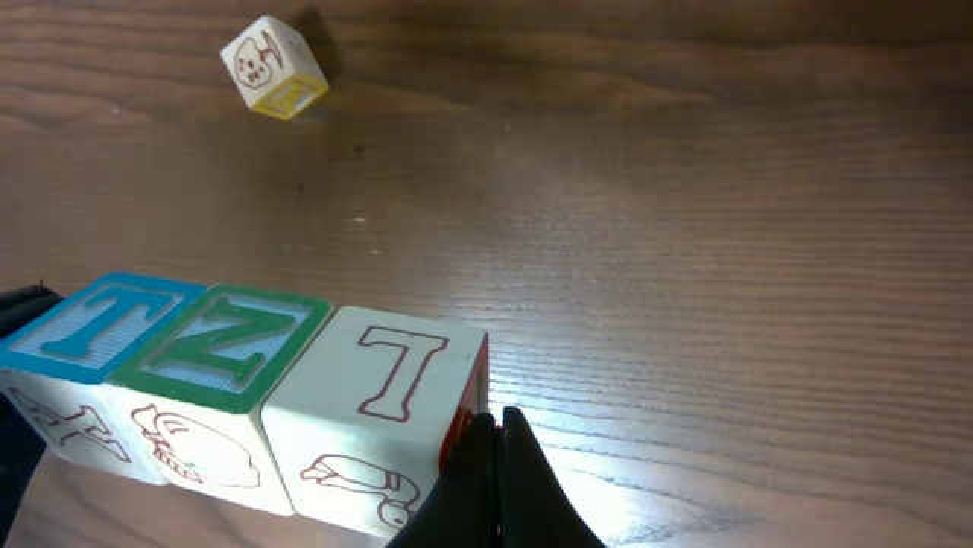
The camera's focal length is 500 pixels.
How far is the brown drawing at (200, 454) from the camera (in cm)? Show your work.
Actual size ≈ 2.4 cm
Endpoints: (134, 421), (259, 483)
Size in the image = √((259 − 134)² + (483 − 421)²) = 140 px
Depth = focal length × actual size ÷ size in the image = 500 × 2.4 ÷ 140 = 8.6 cm
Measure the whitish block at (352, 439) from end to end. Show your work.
Actual size ≈ 4.2 cm
Endpoints: (303, 513), (432, 321)
Size in the image = √((432 − 303)² + (513 − 321)²) = 231 px
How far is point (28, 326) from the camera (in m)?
0.096
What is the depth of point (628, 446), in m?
0.225
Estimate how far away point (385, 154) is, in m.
0.241
